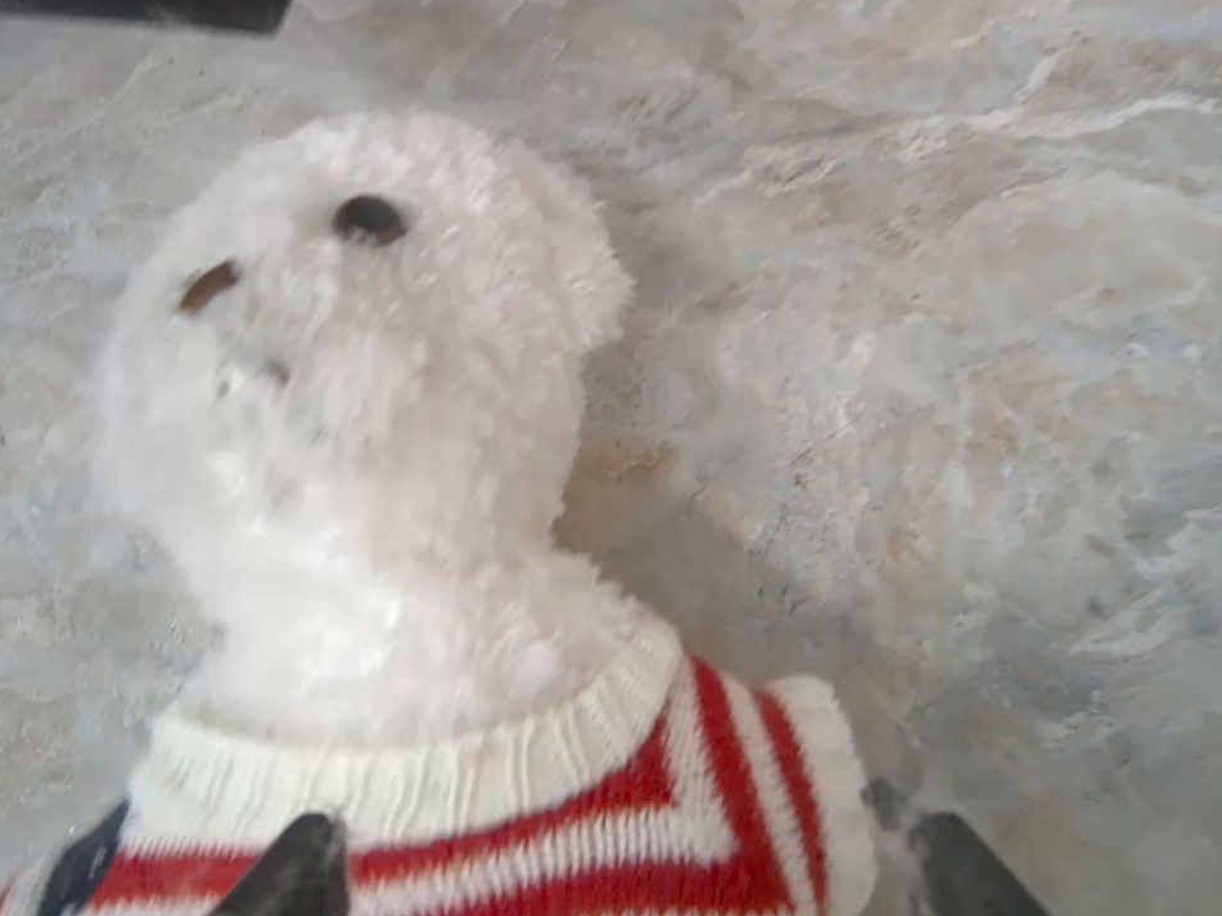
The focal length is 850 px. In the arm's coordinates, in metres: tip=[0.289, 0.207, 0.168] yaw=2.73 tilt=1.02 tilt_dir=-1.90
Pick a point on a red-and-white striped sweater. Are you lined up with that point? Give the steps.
Red-and-white striped sweater: at (606, 865)
Going straight down, the gripper lands at: (648, 892)
Offset right in the image ≈ -0.007 m
Offset up in the image ≈ 0.003 m
Image right, in the arm's axes = (cos(yaw), sin(yaw)) = (cos(2.73), sin(2.73)) = (-0.916, 0.400)
Image up, in the arm's axes = (-sin(yaw), cos(yaw)) = (-0.400, -0.916)
Move = offset right × image right + offset up × image up = -0.007 × (-0.916, 0.400) + 0.003 × (-0.400, -0.916) = (0.005, -0.006) m
Goal = tip + move = (0.289, 0.207) + (0.005, -0.006) = (0.294, 0.201) m
Length of the move = √(0.005² + (-0.006)²) = 0.008 m
Lined up (within 0.02 m)? 0.008 < 0.02, so yes
